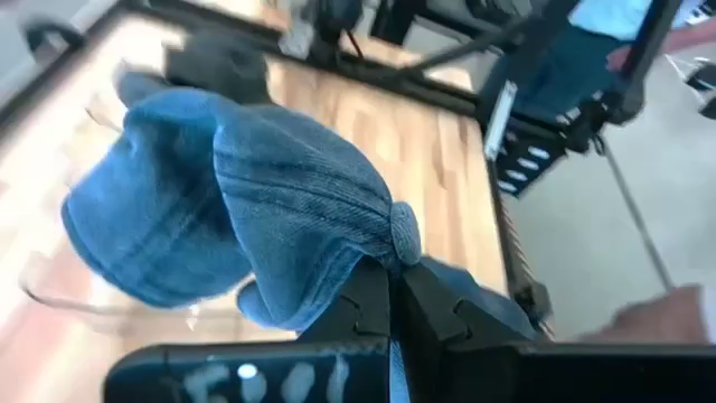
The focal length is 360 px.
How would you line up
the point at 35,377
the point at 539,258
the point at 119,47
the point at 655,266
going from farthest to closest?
the point at 655,266, the point at 539,258, the point at 119,47, the point at 35,377

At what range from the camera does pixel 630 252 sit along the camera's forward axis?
6.651 feet

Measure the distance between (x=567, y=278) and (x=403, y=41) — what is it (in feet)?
4.716

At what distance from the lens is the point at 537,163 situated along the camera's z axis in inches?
34.28

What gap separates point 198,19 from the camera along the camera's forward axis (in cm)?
68.7

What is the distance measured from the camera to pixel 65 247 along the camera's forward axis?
0.406 m

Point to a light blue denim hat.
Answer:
(213, 191)

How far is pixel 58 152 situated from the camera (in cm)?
46.5

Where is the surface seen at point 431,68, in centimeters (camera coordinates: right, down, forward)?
(14.2, -27.7, 73.5)

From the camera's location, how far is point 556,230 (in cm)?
193.1

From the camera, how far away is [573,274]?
178.5 cm

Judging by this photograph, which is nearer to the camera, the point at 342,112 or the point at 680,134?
the point at 342,112

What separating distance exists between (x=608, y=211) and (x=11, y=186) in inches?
101.76

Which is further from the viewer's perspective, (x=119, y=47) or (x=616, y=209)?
(x=616, y=209)

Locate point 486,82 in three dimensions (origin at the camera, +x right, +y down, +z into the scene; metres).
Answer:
(0.271, -0.266, 0.783)

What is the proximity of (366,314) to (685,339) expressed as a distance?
3.057 feet

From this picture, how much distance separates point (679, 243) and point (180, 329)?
9.110 feet

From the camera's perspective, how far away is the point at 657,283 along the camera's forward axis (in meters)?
1.947
